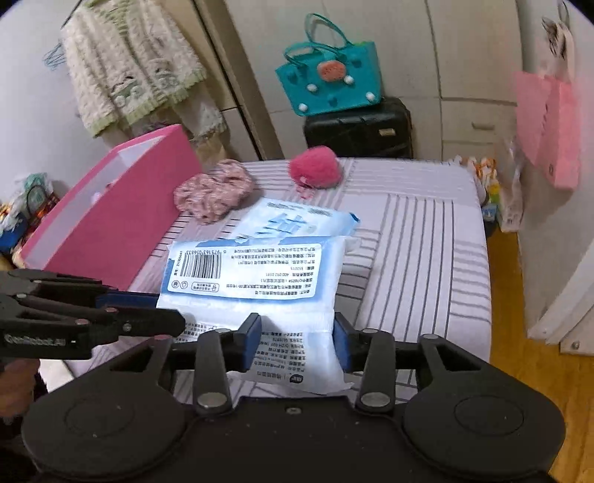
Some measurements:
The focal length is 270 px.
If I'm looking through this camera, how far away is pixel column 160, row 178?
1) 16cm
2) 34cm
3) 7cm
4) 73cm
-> 2
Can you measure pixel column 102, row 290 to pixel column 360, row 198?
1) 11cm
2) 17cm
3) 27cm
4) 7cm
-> 3
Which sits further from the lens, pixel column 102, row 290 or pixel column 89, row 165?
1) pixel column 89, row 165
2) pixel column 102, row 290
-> 1
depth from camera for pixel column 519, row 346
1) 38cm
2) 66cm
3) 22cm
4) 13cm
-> 2
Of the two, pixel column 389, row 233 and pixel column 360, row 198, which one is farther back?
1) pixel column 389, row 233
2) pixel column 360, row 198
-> 2
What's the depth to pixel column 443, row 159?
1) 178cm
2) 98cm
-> 2
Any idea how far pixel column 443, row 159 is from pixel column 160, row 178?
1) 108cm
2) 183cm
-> 1
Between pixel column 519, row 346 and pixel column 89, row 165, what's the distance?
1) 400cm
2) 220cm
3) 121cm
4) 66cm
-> 2
